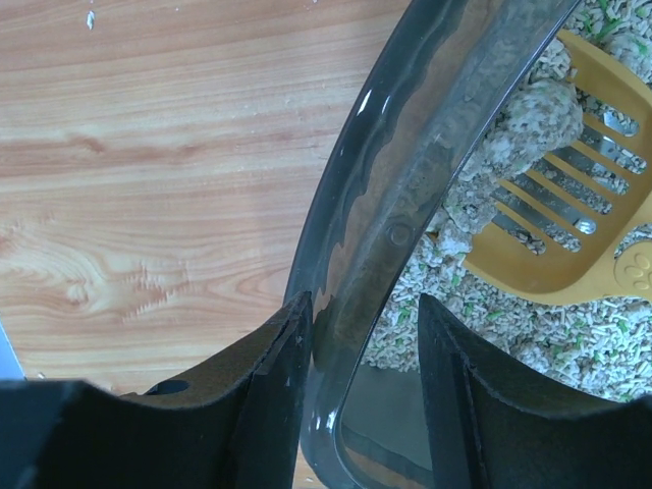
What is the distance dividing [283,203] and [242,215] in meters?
0.025

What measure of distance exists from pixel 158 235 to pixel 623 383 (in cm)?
27.6

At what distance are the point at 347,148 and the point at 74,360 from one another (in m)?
0.273

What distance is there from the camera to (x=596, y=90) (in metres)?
0.169

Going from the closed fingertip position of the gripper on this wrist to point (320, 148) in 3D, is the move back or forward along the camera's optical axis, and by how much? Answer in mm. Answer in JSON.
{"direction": "forward", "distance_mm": 82}

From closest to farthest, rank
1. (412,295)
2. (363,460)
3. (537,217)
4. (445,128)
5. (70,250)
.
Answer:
1. (445,128)
2. (363,460)
3. (537,217)
4. (412,295)
5. (70,250)

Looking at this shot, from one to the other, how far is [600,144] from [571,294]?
73mm

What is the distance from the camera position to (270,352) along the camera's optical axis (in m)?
0.092

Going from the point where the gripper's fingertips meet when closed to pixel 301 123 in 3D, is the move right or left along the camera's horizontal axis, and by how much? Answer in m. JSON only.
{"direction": "left", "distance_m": 0.026}

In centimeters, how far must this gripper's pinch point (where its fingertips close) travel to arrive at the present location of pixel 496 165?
9.7

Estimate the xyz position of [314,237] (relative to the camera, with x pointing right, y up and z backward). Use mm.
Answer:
(-4, 2, -151)

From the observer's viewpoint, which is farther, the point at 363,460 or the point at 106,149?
the point at 106,149

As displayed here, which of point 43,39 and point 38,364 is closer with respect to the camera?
point 43,39

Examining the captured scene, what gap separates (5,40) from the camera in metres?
0.245

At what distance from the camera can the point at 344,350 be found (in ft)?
0.438

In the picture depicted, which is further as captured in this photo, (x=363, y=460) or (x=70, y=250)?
(x=70, y=250)

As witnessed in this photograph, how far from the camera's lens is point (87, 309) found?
29.9 centimetres

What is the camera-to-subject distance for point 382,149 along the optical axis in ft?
0.411

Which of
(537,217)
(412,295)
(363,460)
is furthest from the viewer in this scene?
(412,295)

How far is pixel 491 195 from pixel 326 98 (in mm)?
94

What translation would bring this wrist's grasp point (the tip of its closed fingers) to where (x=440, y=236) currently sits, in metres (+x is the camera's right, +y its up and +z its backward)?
(0.043, 0.023, -0.063)

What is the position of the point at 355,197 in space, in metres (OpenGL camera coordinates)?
(0.009, 0.014, -0.133)

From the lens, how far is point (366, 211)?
125 millimetres

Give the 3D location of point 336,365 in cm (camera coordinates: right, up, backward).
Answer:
(0.4, -3.7, -13.6)

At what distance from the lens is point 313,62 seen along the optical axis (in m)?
0.216

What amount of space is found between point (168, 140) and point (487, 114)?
0.190 meters

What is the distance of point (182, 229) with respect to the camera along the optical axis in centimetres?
26.4
